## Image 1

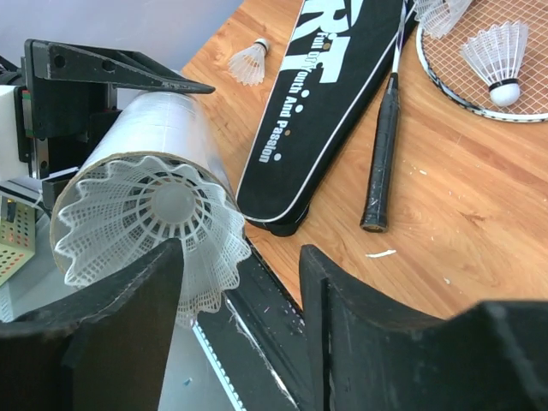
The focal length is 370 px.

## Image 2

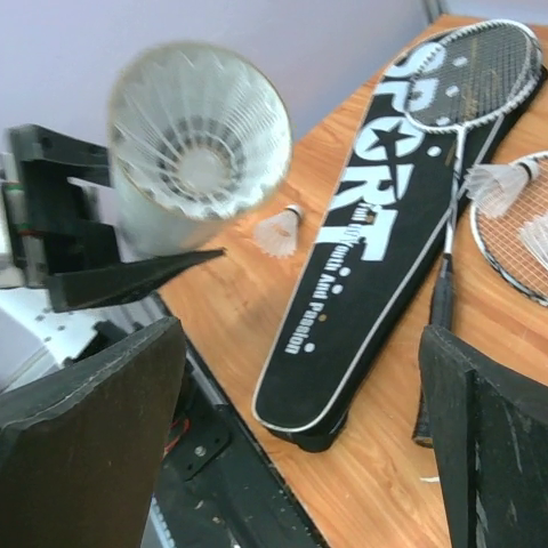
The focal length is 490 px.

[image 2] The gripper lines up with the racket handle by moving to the right.
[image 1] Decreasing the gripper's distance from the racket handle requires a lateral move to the right.
